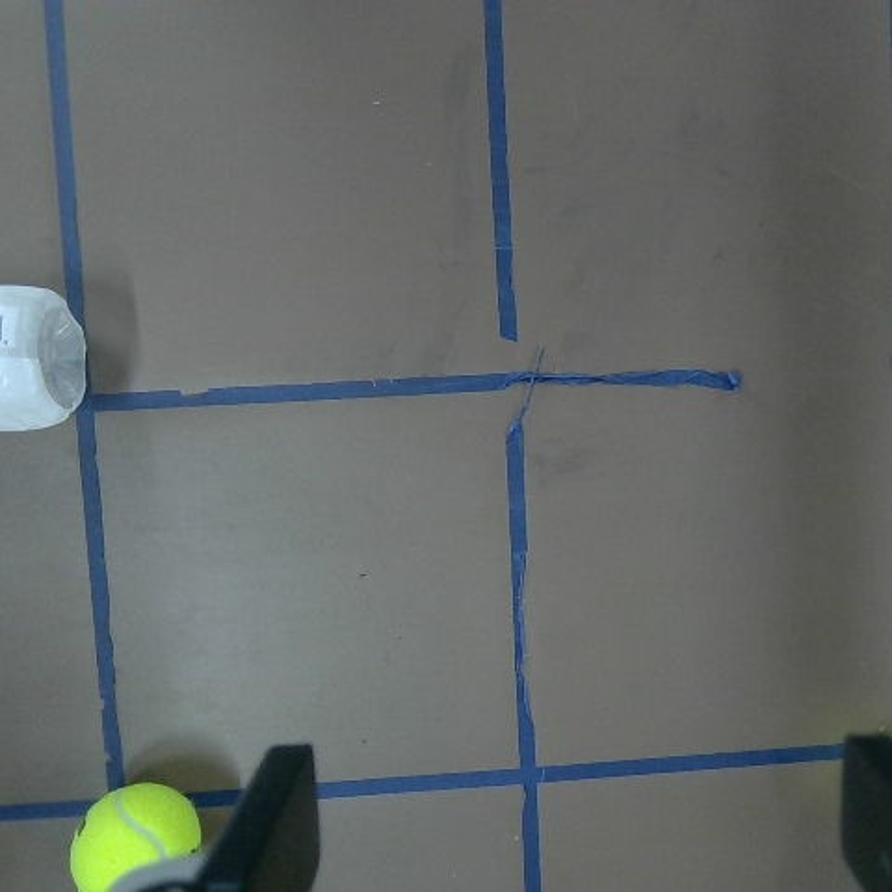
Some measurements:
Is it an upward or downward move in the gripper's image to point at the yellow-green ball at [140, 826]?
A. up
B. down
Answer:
B.
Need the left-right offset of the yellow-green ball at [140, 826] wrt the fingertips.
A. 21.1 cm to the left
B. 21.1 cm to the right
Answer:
A.
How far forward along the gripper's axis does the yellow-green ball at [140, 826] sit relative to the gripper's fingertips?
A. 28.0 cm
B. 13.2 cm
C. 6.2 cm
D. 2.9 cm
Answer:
A.
